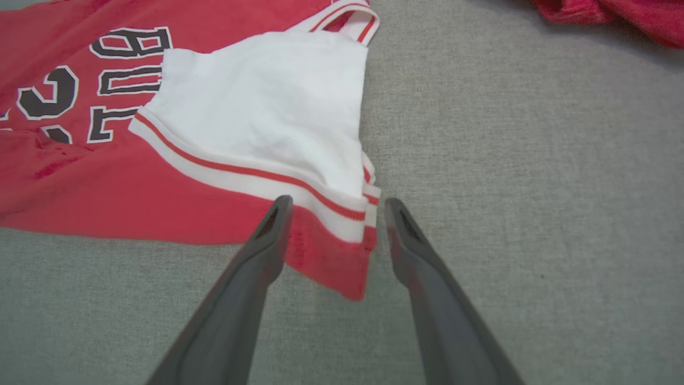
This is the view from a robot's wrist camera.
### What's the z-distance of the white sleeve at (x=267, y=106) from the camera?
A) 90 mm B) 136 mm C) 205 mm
B

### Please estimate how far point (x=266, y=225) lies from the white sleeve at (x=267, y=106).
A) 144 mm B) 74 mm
B

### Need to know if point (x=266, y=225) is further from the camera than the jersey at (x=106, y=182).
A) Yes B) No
B

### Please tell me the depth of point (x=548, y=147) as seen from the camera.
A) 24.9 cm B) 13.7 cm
B

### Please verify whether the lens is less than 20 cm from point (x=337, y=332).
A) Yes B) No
A

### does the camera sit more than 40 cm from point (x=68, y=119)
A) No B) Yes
A

